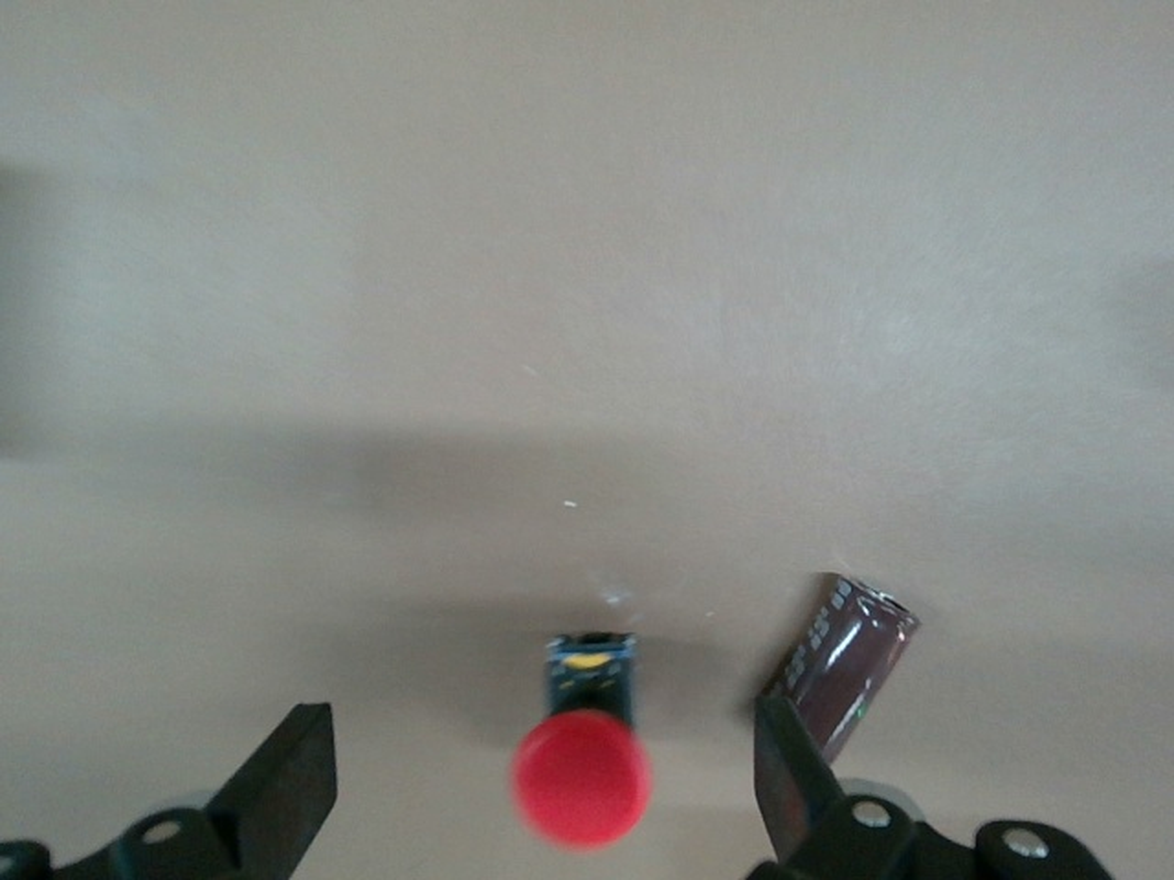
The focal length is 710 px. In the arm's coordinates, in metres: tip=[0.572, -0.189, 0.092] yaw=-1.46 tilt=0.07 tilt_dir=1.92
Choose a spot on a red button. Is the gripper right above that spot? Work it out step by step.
Red button: pixel (580, 765)
Spot straight below the gripper: (583, 586)
Gap right in the image ≈ 0.005 m
Gap up in the image ≈ -0.028 m
Image right, in the arm's axes = (cos(yaw), sin(yaw)) = (cos(-1.46), sin(-1.46)) = (0.111, -0.994)
Image up, in the arm's axes = (-sin(yaw), cos(yaw)) = (0.994, 0.111)
Move = gap right · image right + gap up · image up = 0.005 · (0.111, -0.994) + (-0.028) · (0.994, 0.111) = (-0.027, -0.008) m
Target = tip + move = (0.572, -0.189) + (-0.027, -0.008) = (0.545, -0.197) m
Distance to move = √((-0.027)² + (-0.008)²) = 0.028 m
Lined up (within 0.02 m)? 0.028 ≥ 0.02, so no
